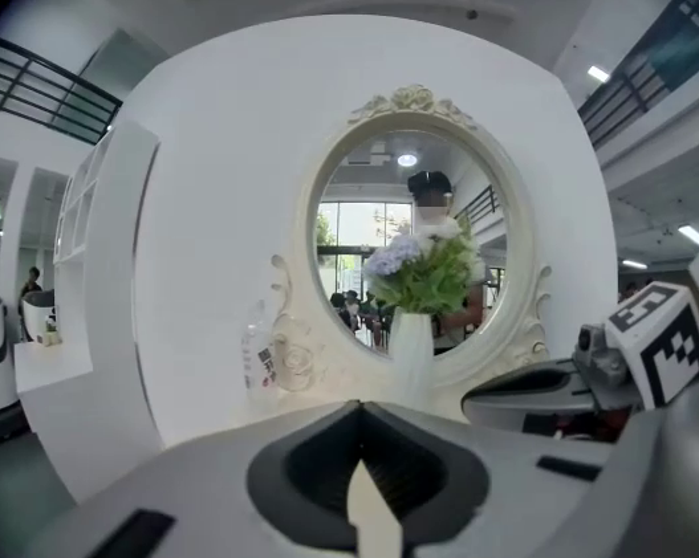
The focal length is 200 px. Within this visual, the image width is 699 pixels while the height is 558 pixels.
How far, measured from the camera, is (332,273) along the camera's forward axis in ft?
1.439

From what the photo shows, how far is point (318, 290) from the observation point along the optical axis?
0.405 metres

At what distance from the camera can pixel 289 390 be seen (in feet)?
1.307

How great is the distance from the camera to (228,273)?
548 millimetres

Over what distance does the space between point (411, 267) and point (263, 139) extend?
60.7 cm

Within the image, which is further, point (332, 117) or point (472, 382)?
point (332, 117)

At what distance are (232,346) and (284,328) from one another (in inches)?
10.25

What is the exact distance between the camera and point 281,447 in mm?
48

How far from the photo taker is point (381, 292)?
30.3cm

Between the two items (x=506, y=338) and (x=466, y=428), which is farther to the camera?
(x=506, y=338)

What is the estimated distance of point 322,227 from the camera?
0.450 meters

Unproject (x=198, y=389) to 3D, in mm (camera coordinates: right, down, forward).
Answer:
(-552, 378, 563)

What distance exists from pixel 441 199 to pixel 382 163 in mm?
164

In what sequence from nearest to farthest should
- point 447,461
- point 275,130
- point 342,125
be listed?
1. point 447,461
2. point 342,125
3. point 275,130

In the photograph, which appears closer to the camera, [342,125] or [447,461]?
[447,461]

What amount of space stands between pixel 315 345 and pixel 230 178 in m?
0.577

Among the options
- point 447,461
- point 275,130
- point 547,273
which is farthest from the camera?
point 275,130

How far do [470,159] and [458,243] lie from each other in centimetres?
31.4

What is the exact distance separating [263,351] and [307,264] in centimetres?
19.0

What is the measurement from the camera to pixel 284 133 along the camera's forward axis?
524mm

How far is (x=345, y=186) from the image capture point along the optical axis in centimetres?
46.2

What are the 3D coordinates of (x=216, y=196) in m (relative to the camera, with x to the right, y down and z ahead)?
(-0.425, -0.272, 0.572)

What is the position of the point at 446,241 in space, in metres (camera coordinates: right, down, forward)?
(0.144, -0.058, 0.281)
